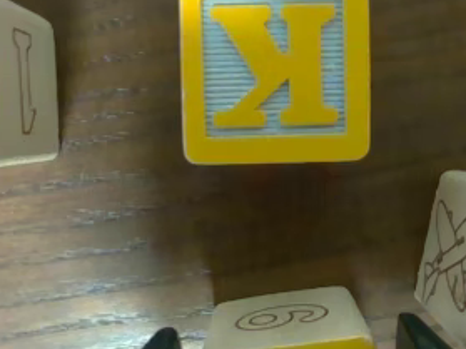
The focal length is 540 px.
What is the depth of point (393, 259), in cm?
11.9
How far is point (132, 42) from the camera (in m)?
0.115
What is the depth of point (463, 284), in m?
0.095
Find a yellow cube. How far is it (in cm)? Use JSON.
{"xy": [274, 25], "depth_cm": 8.6}
